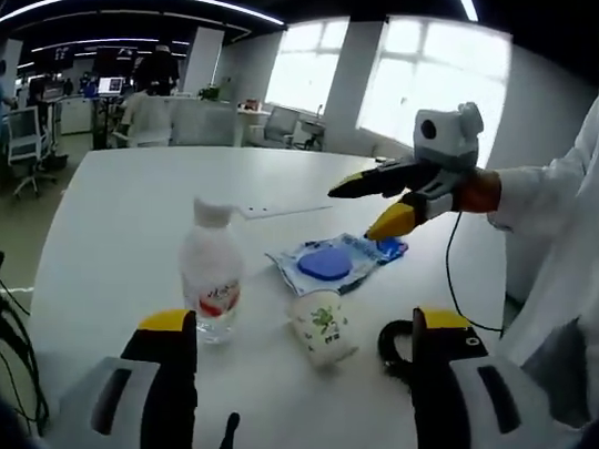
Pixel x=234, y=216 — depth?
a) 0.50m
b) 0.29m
a)

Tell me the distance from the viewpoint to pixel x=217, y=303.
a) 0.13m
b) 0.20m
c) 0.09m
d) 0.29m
b)

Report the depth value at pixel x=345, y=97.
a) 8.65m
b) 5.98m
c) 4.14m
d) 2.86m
d)

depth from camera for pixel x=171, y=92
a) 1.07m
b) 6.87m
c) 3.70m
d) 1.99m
d)

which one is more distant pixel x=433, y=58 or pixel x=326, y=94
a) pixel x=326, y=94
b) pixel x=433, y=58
a)

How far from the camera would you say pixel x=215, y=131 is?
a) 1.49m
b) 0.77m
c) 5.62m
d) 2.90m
a)

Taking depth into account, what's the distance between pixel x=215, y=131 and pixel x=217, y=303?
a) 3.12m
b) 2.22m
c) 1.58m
c)

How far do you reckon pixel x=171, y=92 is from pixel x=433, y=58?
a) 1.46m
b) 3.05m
b)

